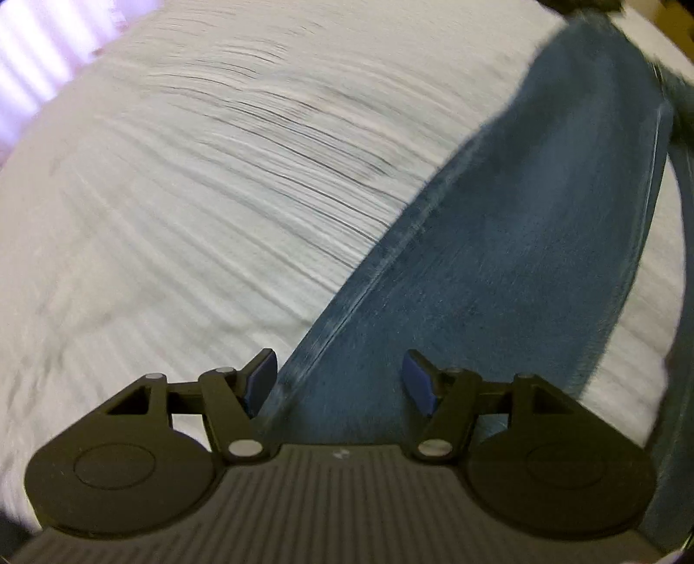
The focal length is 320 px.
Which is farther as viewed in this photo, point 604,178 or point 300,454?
point 604,178

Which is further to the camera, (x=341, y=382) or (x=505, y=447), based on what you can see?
(x=341, y=382)

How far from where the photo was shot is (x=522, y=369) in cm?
16.6

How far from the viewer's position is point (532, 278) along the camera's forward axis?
187 millimetres

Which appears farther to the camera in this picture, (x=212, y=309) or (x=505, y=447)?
(x=212, y=309)

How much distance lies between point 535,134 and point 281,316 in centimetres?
26.4

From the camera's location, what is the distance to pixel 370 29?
0.323 meters

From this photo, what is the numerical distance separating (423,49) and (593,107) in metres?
0.204

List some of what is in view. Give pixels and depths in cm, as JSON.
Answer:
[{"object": "blue jeans", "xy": [499, 261], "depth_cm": 19.2}]

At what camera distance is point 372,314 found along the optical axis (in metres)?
0.195

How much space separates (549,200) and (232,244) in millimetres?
246

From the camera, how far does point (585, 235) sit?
0.628 feet

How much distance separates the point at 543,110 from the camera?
240mm

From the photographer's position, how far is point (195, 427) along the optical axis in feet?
0.605

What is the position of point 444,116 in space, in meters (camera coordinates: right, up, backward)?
(0.086, 0.157, -0.257)

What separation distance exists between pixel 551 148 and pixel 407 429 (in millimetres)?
248

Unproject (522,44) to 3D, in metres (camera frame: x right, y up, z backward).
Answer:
(0.227, 0.322, -0.289)

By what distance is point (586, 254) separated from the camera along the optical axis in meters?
0.187
